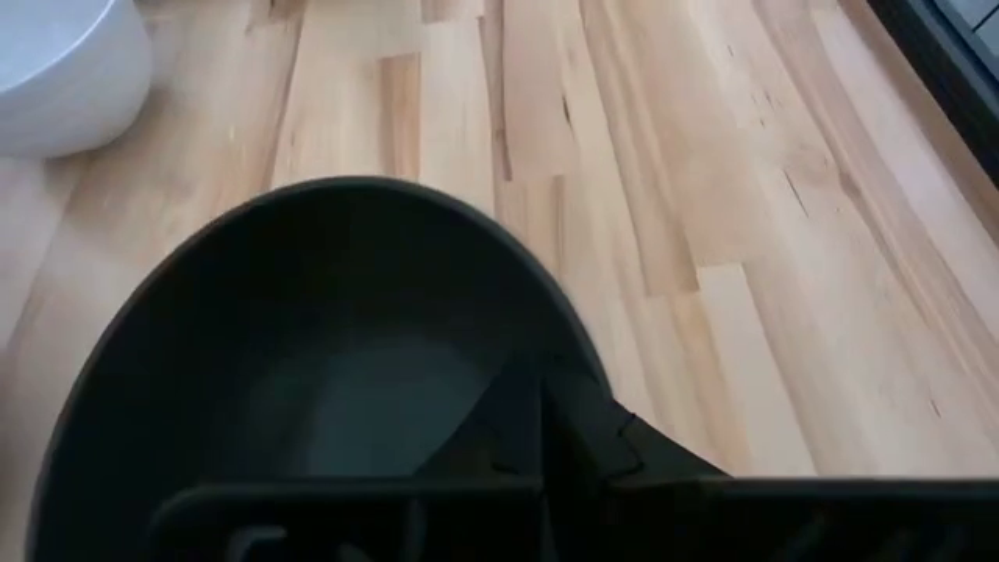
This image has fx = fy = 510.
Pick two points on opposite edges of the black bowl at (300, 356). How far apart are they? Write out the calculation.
Real size ≈ 14.8 cm
Edge pixels: (59, 420), (544, 270)
Size in pixels = √((544 − 59)² + (420 − 270)²) = 508 px
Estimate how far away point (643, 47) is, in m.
0.329
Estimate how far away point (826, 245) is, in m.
0.244
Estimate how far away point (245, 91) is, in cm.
35.3
